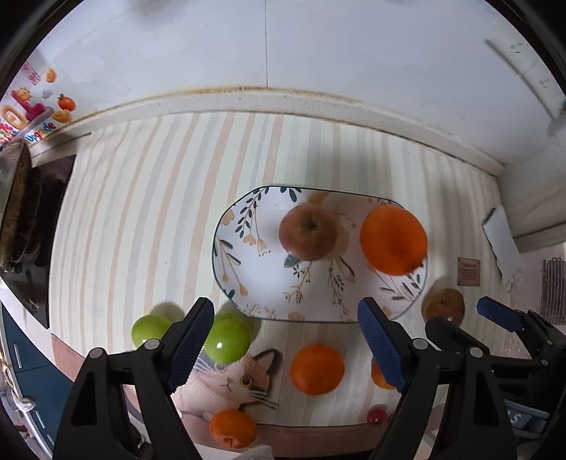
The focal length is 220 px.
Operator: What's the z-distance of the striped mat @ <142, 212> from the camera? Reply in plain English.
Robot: The camera sees the striped mat @ <142, 212> at a depth of 27.9 cm.
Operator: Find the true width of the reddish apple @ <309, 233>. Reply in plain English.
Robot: For the reddish apple @ <309, 233>, the width is 6.3 cm.
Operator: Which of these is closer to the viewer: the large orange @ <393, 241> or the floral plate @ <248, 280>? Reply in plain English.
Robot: Looking at the large orange @ <393, 241> and the floral plate @ <248, 280>, the camera sits closer to the large orange.
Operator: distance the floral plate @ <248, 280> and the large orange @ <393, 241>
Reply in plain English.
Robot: As the crow flies, the floral plate @ <248, 280> to the large orange @ <393, 241> is 17.3 cm.
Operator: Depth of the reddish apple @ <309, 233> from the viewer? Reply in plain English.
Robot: The scene depth at the reddish apple @ <309, 233> is 21.1 cm.
